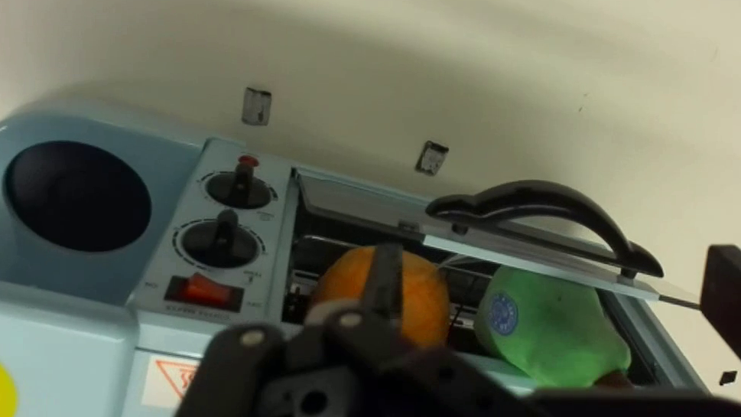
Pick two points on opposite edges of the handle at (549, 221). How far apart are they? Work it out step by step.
Real size ~ 3.2 cm
Endpoints: (543, 246), (559, 185)
Size in the image = sqrt((559 - 543)**2 + (246 - 185)**2) = 63 px
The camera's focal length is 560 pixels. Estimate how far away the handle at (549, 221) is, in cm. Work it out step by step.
Distance from the camera = focal length * real size / size in the image = 560 * 3.2 / 63 = 28.4 cm
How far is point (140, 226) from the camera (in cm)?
38.6
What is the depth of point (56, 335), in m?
0.217
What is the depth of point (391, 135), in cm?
42.4
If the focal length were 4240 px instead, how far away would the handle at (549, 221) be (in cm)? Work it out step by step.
Distance from the camera = focal length * real size / size in the image = 4240 * 3.2 / 63 = 215.4 cm
